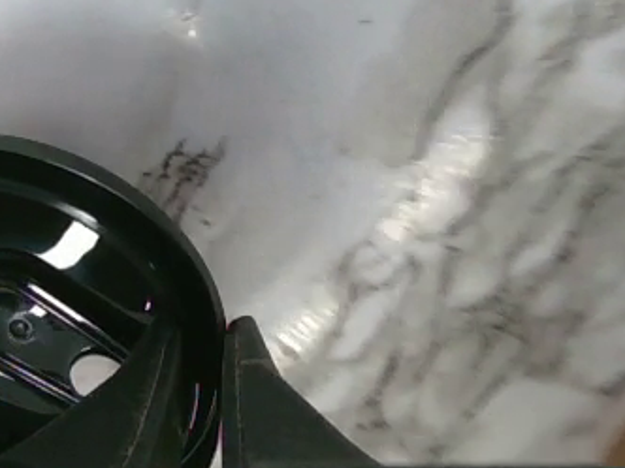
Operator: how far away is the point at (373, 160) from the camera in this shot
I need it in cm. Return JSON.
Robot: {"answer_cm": 17.9}
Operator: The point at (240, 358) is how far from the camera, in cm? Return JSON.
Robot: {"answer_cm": 11.2}
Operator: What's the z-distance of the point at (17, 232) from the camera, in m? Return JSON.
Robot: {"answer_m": 0.139}
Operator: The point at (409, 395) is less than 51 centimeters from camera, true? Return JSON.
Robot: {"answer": true}
